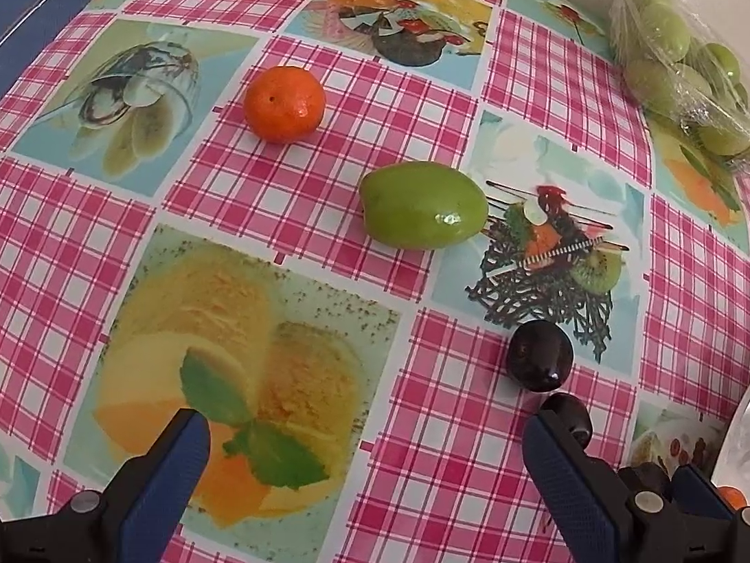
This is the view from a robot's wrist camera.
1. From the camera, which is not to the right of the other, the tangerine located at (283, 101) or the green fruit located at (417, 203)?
the tangerine
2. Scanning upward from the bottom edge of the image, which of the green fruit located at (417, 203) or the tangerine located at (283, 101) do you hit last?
the tangerine
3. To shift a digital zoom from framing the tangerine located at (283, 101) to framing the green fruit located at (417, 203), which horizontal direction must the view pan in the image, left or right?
right
